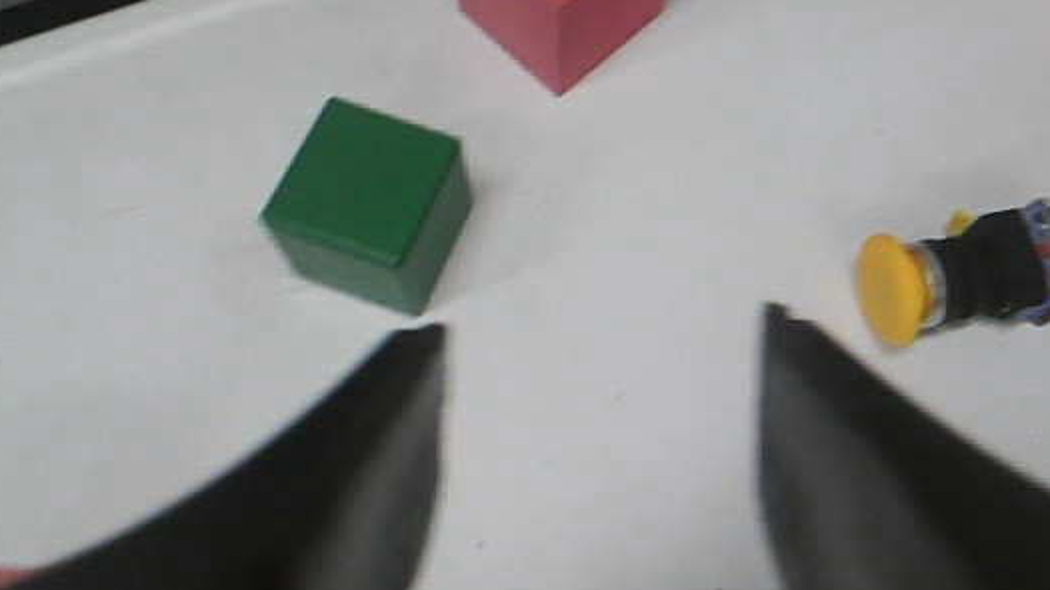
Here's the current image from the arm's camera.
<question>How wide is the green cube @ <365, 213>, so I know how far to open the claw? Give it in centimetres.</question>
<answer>It measures about 6.1 centimetres.</answer>
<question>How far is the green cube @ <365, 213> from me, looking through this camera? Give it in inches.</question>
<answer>12.0 inches or so.</answer>
